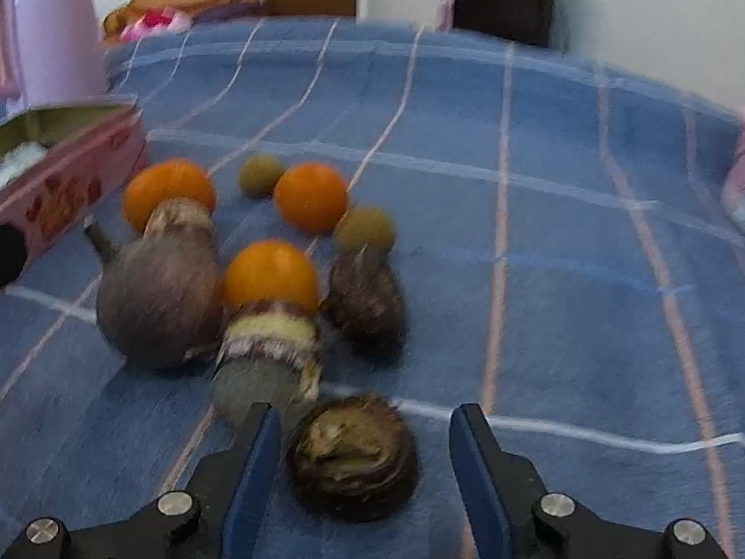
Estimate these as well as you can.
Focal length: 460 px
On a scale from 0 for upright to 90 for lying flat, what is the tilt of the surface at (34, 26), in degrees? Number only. 1
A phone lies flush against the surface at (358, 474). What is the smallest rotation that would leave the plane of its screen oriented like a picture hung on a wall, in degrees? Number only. 56
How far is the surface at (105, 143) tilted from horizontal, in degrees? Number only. 84
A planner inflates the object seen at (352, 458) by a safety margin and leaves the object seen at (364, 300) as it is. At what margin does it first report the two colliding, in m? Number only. 0.028
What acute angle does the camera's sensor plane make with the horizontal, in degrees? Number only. 51
